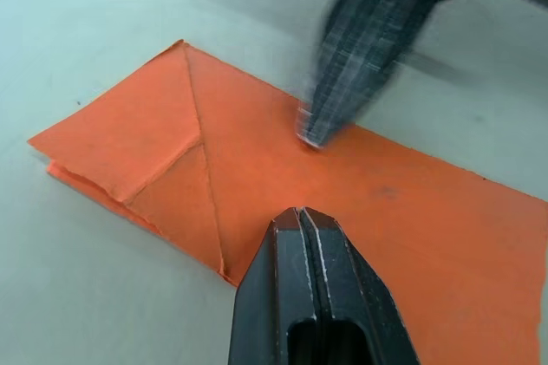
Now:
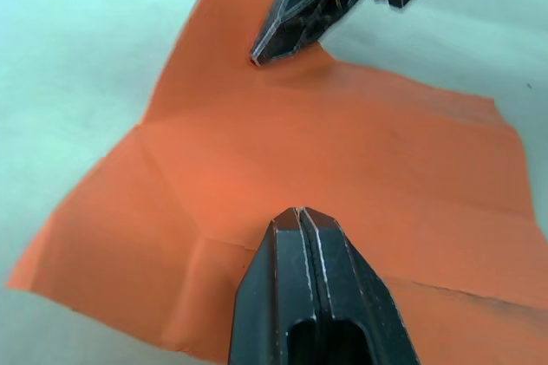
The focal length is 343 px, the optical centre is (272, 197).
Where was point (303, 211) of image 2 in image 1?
on the gripper
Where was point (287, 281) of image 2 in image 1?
on the gripper
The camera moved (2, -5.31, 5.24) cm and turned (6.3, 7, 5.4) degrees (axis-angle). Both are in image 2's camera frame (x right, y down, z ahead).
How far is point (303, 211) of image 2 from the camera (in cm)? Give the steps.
In image 1: it moves with the camera, so can't triangulate
Depth ≈ 8.3 cm
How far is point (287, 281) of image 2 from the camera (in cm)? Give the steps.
In image 1: it moves with the camera, so can't triangulate
Depth ≈ 6.2 cm
